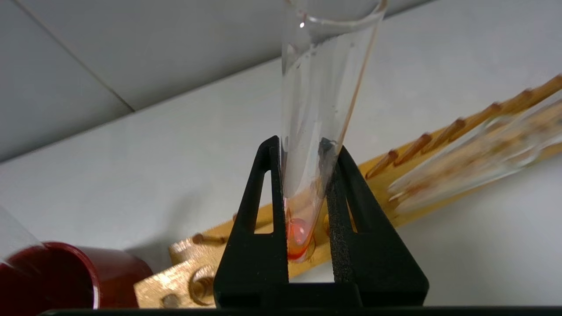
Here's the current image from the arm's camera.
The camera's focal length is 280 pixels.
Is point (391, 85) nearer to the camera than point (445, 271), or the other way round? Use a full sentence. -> Weighing point (445, 271) against point (391, 85) for camera distance, the nearer is point (445, 271).
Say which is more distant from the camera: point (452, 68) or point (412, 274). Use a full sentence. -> Between point (452, 68) and point (412, 274), the object deeper in the scene is point (452, 68).
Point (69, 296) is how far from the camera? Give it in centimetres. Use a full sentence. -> In this image, the depth of point (69, 296) is roughly 23.0 centimeters.
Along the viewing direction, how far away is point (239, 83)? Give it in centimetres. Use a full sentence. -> The distance from the camera to point (239, 83) is 31.7 centimeters.
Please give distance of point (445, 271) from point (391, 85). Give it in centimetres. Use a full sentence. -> The actual distance between point (445, 271) and point (391, 85) is close to 18.7 centimeters.
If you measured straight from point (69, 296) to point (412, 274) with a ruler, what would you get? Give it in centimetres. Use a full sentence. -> The distance separating point (69, 296) and point (412, 274) is roughly 27.5 centimeters.
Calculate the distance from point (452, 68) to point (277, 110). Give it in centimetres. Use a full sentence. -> Point (452, 68) and point (277, 110) sit about 19.5 centimeters from each other.
